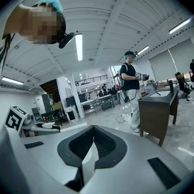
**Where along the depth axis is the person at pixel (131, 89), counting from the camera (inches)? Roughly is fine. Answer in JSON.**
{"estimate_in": 40}

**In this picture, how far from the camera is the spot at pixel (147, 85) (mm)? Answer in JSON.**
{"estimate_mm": 3372}

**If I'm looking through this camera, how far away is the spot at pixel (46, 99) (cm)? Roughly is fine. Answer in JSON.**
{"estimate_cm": 285}

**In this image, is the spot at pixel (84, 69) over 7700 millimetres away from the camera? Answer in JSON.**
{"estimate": false}

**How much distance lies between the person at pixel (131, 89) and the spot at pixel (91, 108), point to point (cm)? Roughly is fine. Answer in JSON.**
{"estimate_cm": 285}

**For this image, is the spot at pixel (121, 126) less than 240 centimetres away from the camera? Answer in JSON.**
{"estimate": true}

